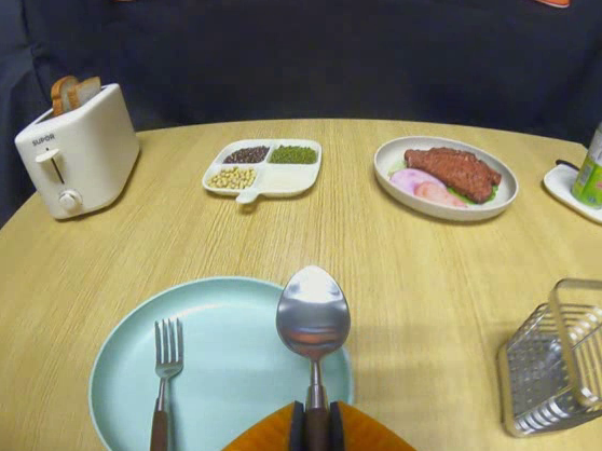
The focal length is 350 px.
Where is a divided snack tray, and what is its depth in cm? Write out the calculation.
Position in the image: (282, 179)
Edges: (204, 173), (320, 166)
Size in pixels = sqrt((320 - 204)^2 + (173 - 166)^2) = 116 px
Actual size: about 16.3 cm
Depth = focal length * actual size / size in pixels = 350 * 16.3 / 116 = 49.2 cm
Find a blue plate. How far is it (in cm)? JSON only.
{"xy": [244, 379], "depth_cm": 25.0}
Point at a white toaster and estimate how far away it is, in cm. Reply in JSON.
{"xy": [76, 147], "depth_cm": 34.5}
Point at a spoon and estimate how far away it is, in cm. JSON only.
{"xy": [320, 330], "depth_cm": 16.5}
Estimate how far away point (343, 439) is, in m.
0.11
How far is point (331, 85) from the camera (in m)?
0.64
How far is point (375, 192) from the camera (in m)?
0.45
